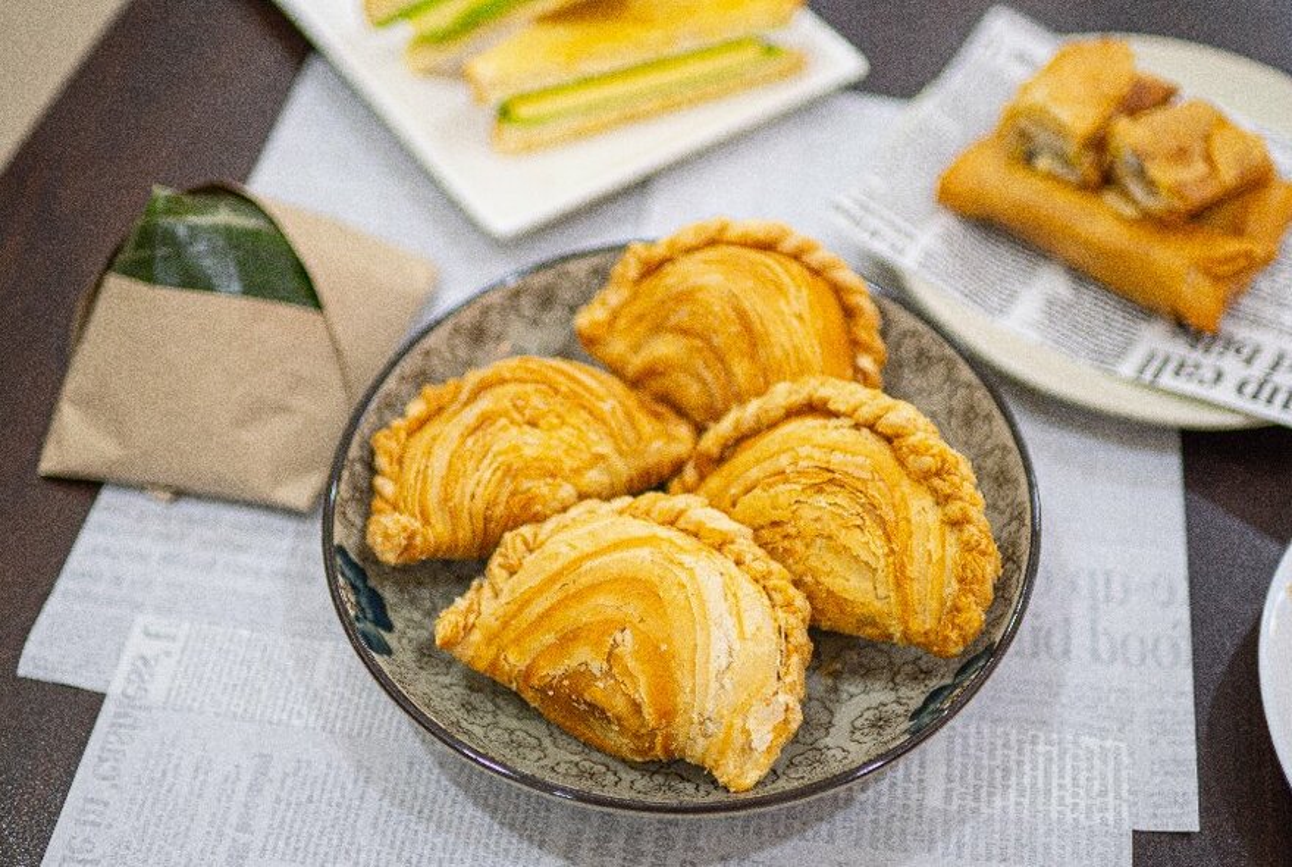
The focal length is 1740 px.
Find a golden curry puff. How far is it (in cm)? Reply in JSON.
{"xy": [643, 634], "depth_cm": 46.2}
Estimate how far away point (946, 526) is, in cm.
48.5
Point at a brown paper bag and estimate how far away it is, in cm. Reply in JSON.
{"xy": [234, 372], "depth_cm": 58.1}
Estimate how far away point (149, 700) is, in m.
0.531
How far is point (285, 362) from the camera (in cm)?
58.7
